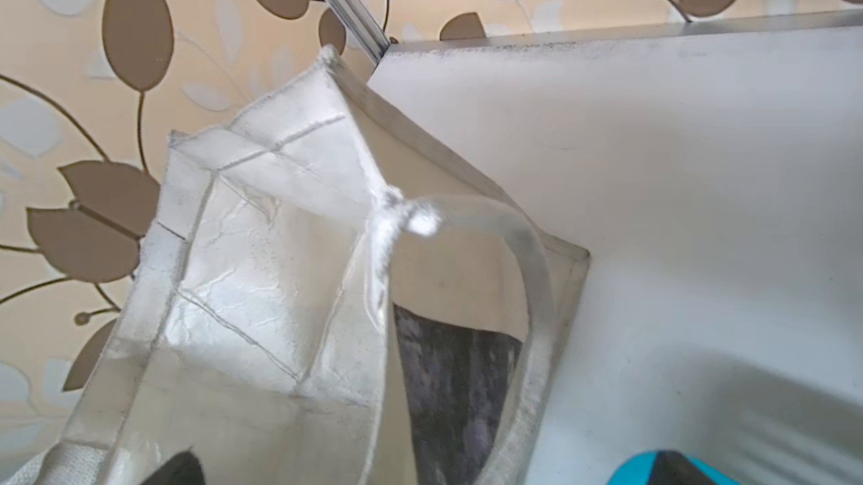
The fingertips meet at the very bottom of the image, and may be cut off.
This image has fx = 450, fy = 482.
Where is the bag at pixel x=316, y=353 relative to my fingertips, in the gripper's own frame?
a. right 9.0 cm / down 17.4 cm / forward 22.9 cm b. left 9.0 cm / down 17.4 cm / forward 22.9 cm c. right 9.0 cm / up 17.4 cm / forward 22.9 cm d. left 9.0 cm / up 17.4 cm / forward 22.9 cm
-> b
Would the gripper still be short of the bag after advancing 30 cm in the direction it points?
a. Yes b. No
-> b
